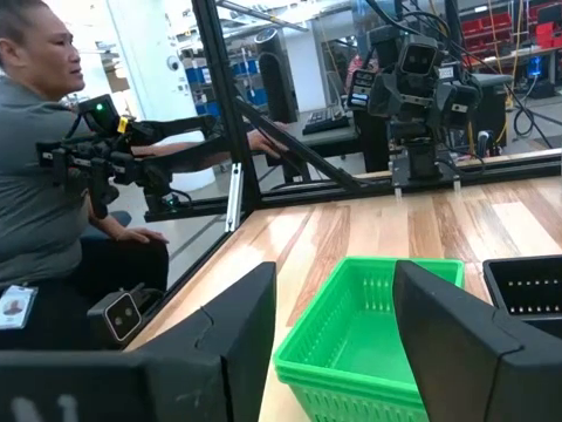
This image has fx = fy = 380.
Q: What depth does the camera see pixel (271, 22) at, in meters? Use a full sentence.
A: Seen from the camera, pixel (271, 22) lies at a depth of 3.146 meters.
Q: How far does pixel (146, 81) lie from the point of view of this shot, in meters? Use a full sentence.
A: The camera is separated from pixel (146, 81) by 2.839 meters.
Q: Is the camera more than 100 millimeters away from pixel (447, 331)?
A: No
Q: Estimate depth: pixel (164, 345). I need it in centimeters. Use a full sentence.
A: Relative to the camera, pixel (164, 345) sits at a depth of 6.1 centimeters.
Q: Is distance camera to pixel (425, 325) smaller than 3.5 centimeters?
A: No
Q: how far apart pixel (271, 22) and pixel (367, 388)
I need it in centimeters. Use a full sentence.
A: The segment joining pixel (271, 22) and pixel (367, 388) has a length of 336.6 centimeters.
